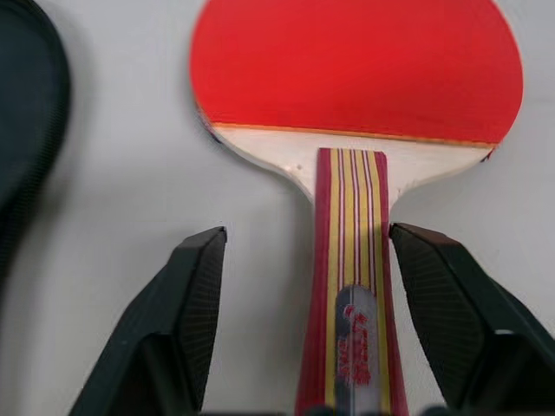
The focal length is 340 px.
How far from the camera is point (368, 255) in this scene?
3.94 inches

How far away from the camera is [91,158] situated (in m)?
0.152

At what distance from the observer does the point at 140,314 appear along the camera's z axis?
64mm

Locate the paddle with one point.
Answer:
(355, 78)

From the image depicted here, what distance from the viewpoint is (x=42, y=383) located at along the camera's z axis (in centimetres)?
11.3

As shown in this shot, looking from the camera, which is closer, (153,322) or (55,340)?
(153,322)

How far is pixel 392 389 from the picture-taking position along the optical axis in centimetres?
8.4

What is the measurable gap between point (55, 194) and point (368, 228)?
12.9 cm

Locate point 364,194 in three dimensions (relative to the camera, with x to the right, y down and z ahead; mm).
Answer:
(29, -5, 110)

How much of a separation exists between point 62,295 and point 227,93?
0.325ft

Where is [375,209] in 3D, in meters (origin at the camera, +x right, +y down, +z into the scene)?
(0.032, 0.000, 0.108)

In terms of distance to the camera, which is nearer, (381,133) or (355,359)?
(355,359)

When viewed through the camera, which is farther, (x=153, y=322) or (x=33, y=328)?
(x=33, y=328)

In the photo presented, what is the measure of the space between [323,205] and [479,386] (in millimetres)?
61

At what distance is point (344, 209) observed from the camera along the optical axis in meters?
0.108

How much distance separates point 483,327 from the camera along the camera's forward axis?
6.2cm

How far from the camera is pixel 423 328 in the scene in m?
0.081

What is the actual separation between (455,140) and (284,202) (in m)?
0.069
